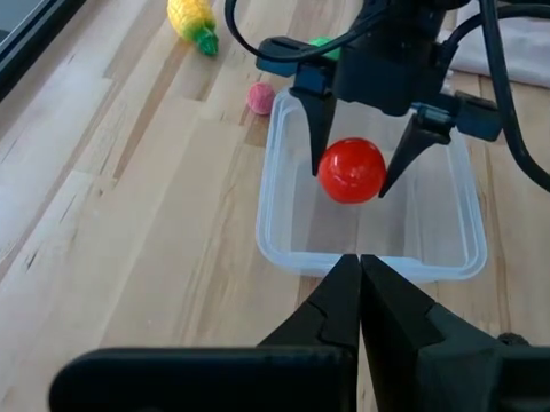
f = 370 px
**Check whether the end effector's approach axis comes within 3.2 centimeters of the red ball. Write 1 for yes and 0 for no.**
1

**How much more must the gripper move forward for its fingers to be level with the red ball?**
20.2 centimeters.

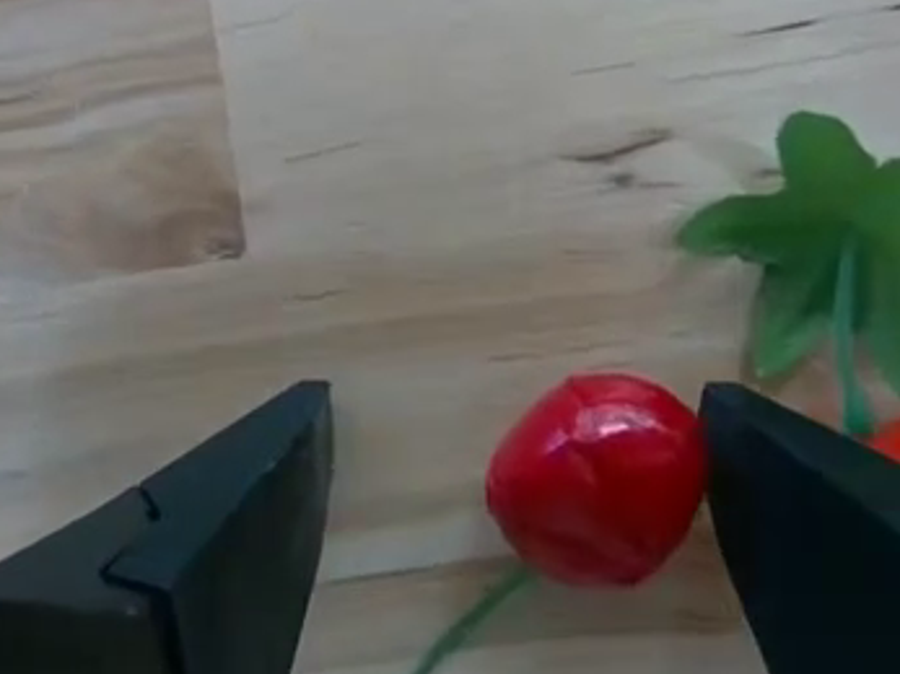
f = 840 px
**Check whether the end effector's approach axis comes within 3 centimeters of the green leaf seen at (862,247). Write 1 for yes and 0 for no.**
0

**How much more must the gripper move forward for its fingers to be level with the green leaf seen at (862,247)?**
0.7 centimeters.

